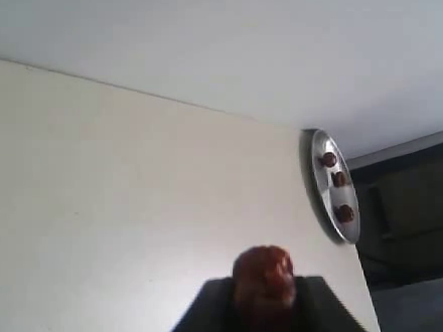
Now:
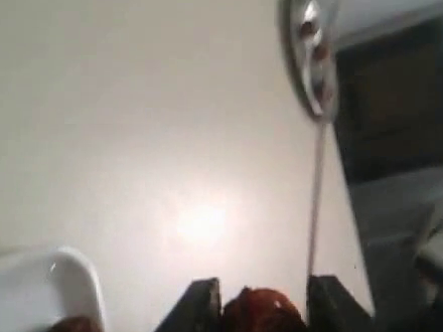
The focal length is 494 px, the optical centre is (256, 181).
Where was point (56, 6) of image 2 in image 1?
[115, 174]
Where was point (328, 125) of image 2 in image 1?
[351, 245]
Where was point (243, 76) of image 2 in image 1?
[268, 209]
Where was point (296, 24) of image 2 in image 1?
[317, 154]
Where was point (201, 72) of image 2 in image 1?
[231, 211]
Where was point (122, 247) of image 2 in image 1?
out of view
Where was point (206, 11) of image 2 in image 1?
[236, 155]
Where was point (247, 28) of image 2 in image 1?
[272, 164]
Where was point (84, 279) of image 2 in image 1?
out of view
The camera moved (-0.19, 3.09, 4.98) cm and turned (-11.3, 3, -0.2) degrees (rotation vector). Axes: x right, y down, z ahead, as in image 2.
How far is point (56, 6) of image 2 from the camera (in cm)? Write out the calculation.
Match in image 1: (115, 174)
Lens distortion: small
Without the rotation = (115, 174) rotated by (11.3, -3, 0.2) degrees = (83, 73)
Disparity in y = 73 − 6 = 67 px
Pixels from centre = 73 − 181 = -108 px
Depth = (focal length × move down − pixels from centre × move ahead) / disparity = (494 × 3.09 − (-108) × 4.98) / 67 = (1526.46 − (-537.84)) / 67 = 2064.3 / 67 = 30.8 cm
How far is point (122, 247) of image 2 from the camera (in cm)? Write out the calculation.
Match in image 1: out of view, so can't triangulate
Depth by eye ≈ 32.5 cm
